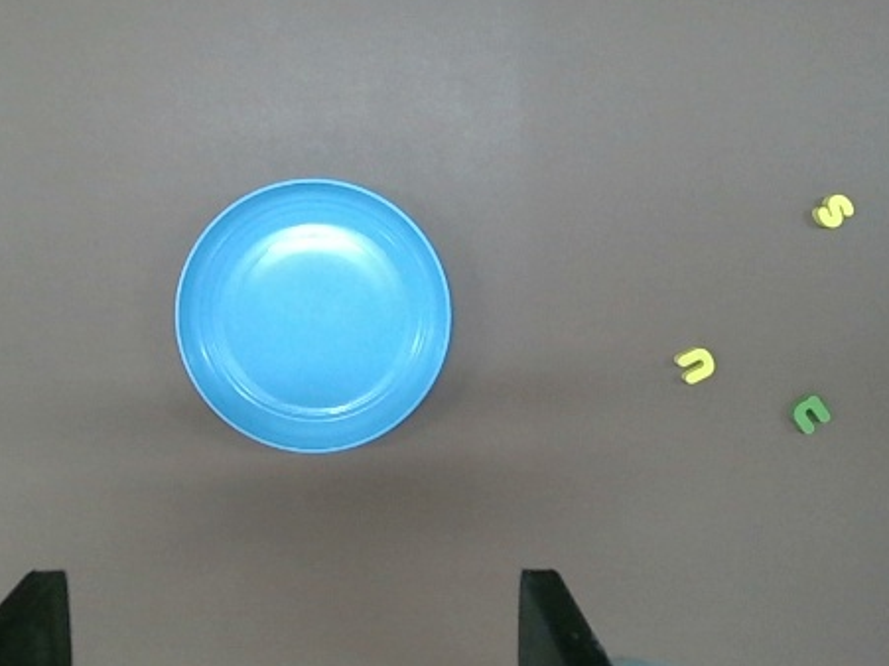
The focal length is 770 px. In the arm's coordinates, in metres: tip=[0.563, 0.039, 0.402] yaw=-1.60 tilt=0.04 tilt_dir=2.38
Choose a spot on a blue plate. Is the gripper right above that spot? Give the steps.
Blue plate: at (314, 314)
Spot straight below the gripper: (346, 317)
Error right in the picture ≈ -0.023 m
Error up in the picture ≈ 0.003 m
Picture right, in the arm's axes = (cos(yaw), sin(yaw)) = (cos(-1.60), sin(-1.60)) = (-0.029, -1.000)
Picture up, in the arm's axes = (-sin(yaw), cos(yaw)) = (1.000, -0.029)
Move = error right × picture right + error up × picture up = -0.023 × (-0.029, -1.000) + 0.003 × (1.000, -0.029) = (0.004, 0.023) m
Target = tip + move = (0.563, 0.039) + (0.004, 0.023) = (0.567, 0.062) m
Length of the move = √(0.004² + 0.023²) = 0.023 m
Lined up (within 0.02 m)? 0.023 ≥ 0.02, so no
